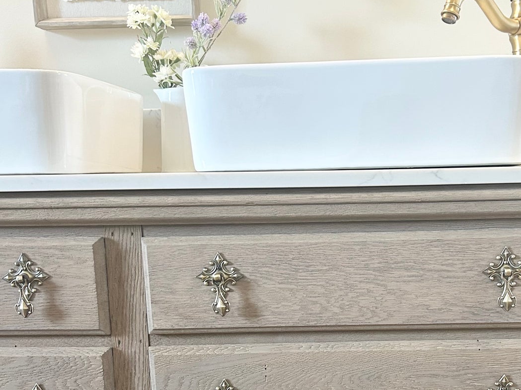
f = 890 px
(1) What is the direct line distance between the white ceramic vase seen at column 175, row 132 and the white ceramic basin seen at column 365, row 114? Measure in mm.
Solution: 443 millimeters
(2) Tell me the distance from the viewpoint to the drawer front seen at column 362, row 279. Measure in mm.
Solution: 1125 millimeters
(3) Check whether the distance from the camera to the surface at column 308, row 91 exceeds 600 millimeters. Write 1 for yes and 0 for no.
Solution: 1
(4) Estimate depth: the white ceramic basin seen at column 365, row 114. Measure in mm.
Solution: 1179 millimeters
